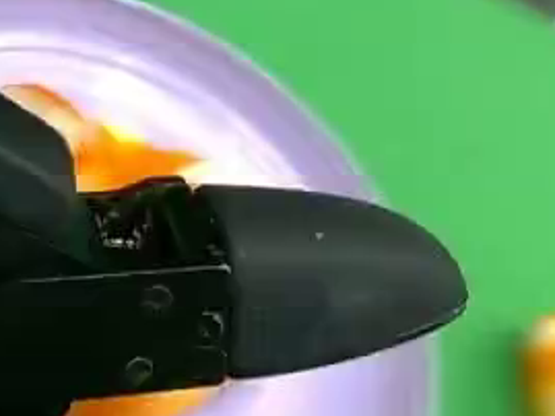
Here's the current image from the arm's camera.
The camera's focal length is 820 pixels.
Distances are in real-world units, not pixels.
The vector from the point at (x=341, y=157) to the point at (x=475, y=5) has a length of 11.3 inches.
The camera is separated from the point at (x=116, y=87) by 10.9 inches.
The real-world distance between the point at (x=547, y=355) and the point at (x=279, y=46) is approximately 6.7 inches.
